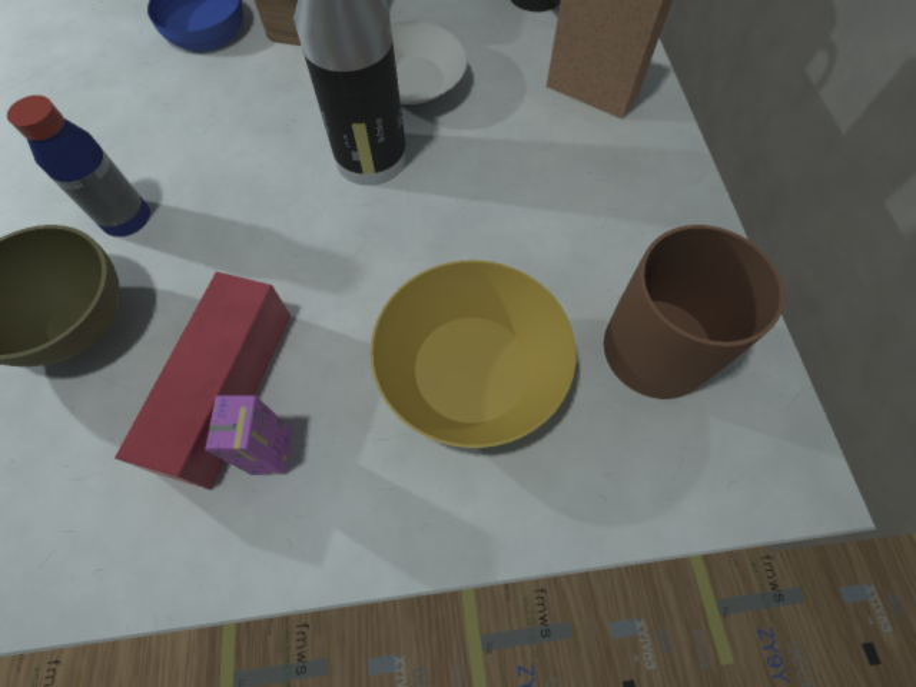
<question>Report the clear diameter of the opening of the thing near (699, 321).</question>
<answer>3.2 in.</answer>
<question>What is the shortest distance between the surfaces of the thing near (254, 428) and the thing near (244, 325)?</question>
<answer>0.5 in.</answer>
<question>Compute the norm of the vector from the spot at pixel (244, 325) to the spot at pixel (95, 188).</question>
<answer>7.0 in.</answer>
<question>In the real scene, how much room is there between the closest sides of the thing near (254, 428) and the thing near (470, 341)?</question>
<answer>2.8 in.</answer>
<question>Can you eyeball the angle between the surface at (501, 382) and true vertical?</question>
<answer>90 deg.</answer>
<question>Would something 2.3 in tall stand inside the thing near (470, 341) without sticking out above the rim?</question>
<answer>Nope.</answer>
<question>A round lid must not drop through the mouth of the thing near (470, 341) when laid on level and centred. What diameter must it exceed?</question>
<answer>5.5 in.</answer>
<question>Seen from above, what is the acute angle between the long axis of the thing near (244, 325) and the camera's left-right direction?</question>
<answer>75 deg.</answer>
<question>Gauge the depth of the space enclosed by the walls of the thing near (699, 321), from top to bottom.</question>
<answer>3.7 in.</answer>
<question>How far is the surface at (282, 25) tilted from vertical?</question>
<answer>0 deg.</answer>
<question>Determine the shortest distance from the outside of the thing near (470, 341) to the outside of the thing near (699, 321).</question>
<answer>1.3 in.</answer>
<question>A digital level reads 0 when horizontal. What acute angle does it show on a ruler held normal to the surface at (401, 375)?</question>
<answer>35 deg.</answer>
